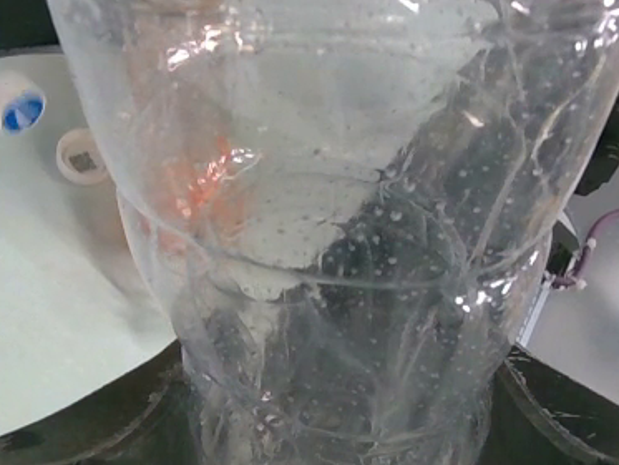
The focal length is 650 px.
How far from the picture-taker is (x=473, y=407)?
0.104 meters

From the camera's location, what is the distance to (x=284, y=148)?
0.266ft

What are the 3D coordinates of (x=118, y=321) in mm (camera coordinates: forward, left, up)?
(348, 100, -47)

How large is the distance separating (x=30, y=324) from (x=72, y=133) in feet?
0.374

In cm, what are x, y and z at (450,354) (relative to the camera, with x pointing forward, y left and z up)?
(9.5, -2.1, -1.8)

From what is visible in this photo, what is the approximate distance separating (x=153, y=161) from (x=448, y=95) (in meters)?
0.038

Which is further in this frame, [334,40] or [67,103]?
[67,103]

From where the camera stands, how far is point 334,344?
8.9cm

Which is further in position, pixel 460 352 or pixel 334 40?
pixel 460 352

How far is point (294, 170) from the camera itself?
0.082 metres

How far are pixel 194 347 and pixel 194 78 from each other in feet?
0.132

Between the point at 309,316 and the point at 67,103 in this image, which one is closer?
the point at 309,316

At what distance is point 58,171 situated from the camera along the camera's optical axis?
368 millimetres

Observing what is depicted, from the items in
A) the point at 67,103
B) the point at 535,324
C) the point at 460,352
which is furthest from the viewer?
the point at 535,324

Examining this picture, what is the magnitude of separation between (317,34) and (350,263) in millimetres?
29

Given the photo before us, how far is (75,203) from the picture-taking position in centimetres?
36.4

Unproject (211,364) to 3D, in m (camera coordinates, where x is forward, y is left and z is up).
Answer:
(0.097, 0.014, -0.020)

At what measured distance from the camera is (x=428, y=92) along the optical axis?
0.078m

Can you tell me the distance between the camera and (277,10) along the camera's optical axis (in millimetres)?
76

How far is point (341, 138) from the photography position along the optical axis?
8.0cm

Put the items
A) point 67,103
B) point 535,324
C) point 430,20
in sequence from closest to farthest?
point 430,20
point 67,103
point 535,324

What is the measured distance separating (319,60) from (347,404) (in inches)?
1.89
